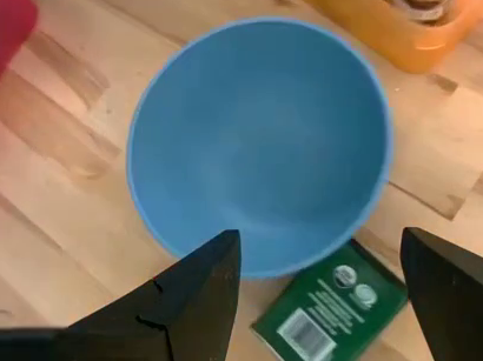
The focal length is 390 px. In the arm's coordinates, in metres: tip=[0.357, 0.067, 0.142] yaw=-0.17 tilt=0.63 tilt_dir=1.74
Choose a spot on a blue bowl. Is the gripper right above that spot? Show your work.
Blue bowl: at (259, 147)
Going straight down, the gripper lands at: (361, 261)
Offset right in the image ~ -0.070 m
Offset up in the image ~ 0.080 m
Image right, in the arm's axes = (cos(yaw), sin(yaw)) = (cos(-0.17), sin(-0.17)) = (0.986, -0.169)
Image up, in the arm's axes = (-sin(yaw), cos(yaw)) = (0.169, 0.986)
Move = offset right * image right + offset up * image up = -0.070 * (0.986, -0.169) + 0.080 * (0.169, 0.986) = (-0.056, 0.091) m
New position = tip + move = (0.357, 0.067) + (-0.056, 0.091) = (0.301, 0.158) m
Distance to move = sqrt((-0.056)**2 + 0.091**2) = 0.107 m
Lined up (within 0.02 m)? 0.107 >= 0.02, so no
